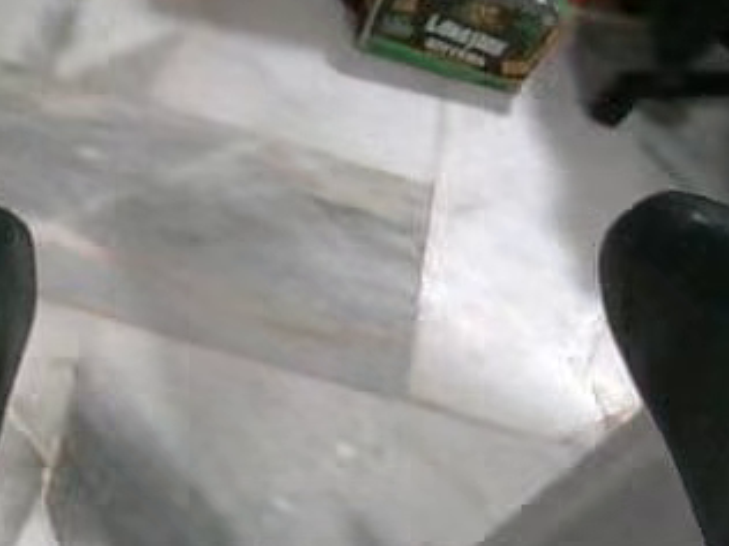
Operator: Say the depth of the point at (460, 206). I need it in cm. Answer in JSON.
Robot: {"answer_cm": 108.1}
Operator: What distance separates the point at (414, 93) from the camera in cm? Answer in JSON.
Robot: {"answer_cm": 117.4}
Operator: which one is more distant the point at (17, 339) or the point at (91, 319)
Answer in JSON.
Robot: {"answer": "point at (91, 319)"}
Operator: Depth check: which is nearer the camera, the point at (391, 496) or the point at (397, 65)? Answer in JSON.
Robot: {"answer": "point at (391, 496)"}
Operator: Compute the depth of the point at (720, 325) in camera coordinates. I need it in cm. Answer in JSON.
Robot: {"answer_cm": 8.2}
